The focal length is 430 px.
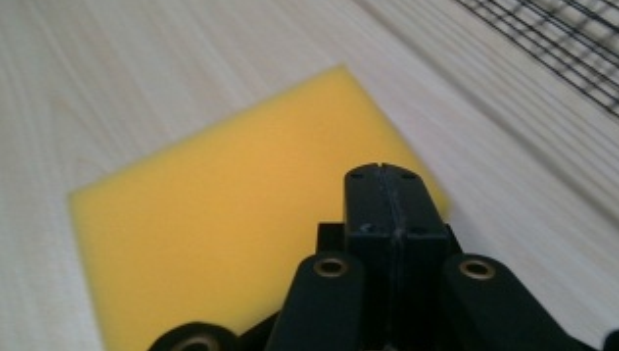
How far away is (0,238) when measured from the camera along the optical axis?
0.603 ft

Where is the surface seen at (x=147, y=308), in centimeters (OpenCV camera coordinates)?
(-5.4, 4.5, 14.8)

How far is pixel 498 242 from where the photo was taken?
5.84 inches

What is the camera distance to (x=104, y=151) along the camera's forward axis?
0.642 feet

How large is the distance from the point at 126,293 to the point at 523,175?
0.154 m

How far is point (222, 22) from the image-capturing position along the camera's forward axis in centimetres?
22.3

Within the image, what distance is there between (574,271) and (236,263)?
0.117 metres

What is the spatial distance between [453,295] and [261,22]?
189 millimetres

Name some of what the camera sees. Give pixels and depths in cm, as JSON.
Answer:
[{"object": "sponge", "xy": [216, 226], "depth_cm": 16.5}]

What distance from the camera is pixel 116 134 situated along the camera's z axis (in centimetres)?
19.9

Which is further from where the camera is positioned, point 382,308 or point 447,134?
point 447,134

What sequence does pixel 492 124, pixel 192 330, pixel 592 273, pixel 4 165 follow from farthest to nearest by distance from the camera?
pixel 4 165 → pixel 492 124 → pixel 592 273 → pixel 192 330

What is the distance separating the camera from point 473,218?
0.505ft

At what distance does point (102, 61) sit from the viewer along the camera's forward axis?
22.4 cm

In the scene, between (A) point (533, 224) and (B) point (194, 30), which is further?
(B) point (194, 30)

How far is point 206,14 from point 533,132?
17.2 centimetres

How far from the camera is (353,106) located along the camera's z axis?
7.15 inches

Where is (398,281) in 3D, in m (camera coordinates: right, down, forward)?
(0.016, 0.019, 0.076)
